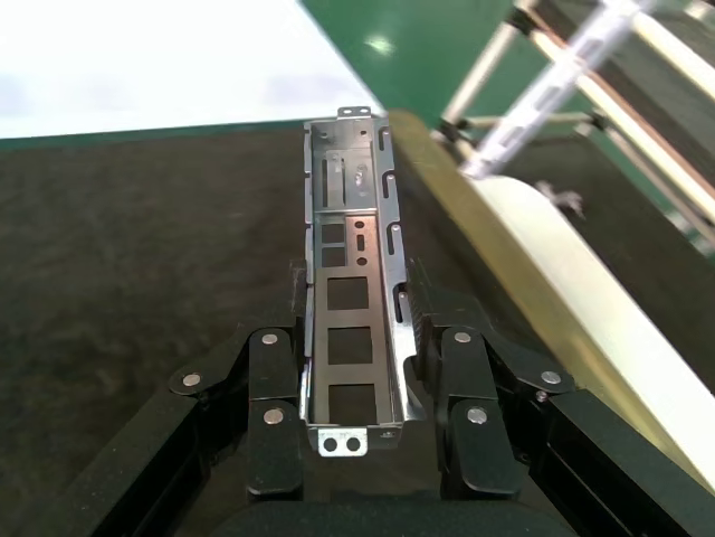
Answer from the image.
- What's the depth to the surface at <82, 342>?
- approx. 21.5cm
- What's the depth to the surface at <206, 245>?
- approx. 26.6cm
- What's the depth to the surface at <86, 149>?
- approx. 26.5cm
